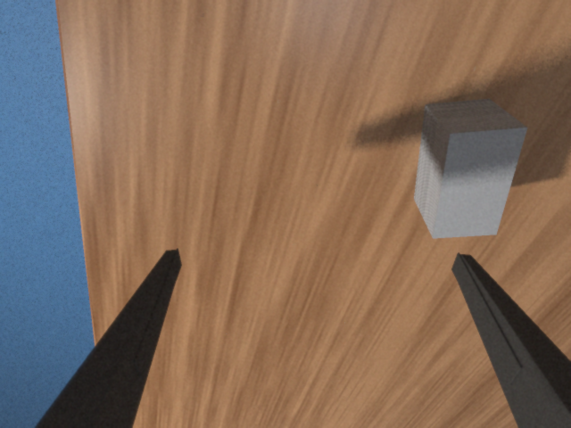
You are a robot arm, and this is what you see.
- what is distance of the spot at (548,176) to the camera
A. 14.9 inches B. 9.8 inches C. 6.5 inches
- C
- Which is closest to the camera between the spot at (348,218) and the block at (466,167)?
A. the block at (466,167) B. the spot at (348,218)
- A
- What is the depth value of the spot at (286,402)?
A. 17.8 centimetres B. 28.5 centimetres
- B
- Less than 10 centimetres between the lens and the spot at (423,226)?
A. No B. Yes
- A
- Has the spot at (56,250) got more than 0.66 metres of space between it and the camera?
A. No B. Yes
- B
